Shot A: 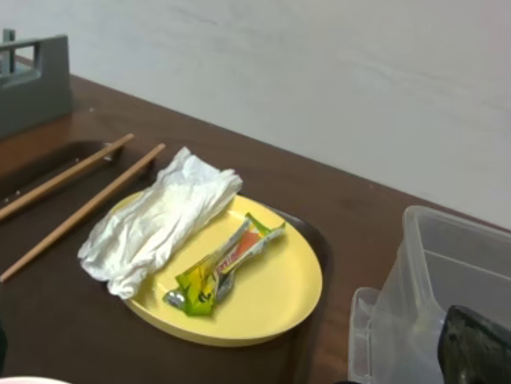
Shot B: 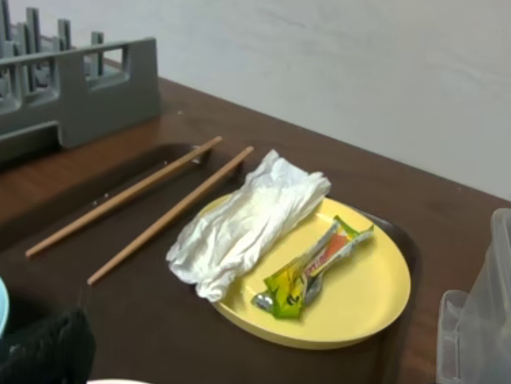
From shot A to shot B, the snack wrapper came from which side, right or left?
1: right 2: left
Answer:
2
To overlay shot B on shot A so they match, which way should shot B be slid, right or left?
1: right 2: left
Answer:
2
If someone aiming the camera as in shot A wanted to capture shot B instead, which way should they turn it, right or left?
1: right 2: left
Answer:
2
